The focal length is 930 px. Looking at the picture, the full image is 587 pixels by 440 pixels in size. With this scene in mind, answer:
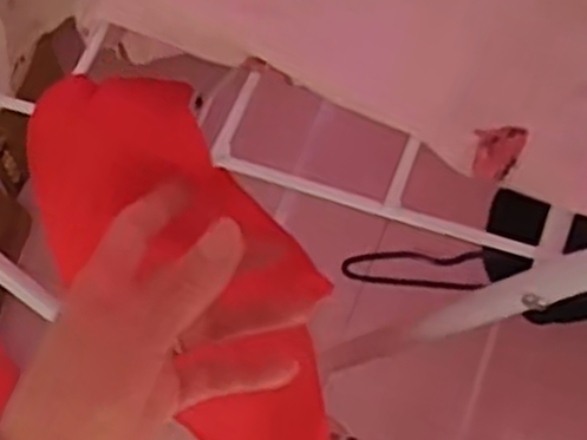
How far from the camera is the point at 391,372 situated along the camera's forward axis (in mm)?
1343

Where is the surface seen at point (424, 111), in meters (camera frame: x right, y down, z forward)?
(0.059, -0.049, 0.439)

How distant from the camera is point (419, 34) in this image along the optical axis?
0.458 meters

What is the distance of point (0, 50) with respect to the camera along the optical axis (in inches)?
32.44

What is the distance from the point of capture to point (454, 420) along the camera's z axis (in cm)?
131.6

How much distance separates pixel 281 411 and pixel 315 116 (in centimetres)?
16.1

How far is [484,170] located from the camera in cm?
42.7

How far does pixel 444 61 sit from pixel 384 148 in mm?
53

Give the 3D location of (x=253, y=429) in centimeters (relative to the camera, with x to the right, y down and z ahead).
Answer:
(-2.2, 11.6, 50.7)

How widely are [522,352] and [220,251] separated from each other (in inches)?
40.61

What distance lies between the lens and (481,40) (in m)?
0.455

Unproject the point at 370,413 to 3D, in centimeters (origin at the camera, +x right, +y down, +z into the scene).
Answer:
(11.0, 27.9, 133.6)

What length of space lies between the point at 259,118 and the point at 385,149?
5.9cm

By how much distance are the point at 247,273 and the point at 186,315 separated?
0.221 feet

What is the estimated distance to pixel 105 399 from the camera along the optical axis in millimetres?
341

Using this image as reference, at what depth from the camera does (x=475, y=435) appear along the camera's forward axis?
1302mm

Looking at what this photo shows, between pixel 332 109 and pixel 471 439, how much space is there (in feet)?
3.155

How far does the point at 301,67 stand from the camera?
0.443 metres
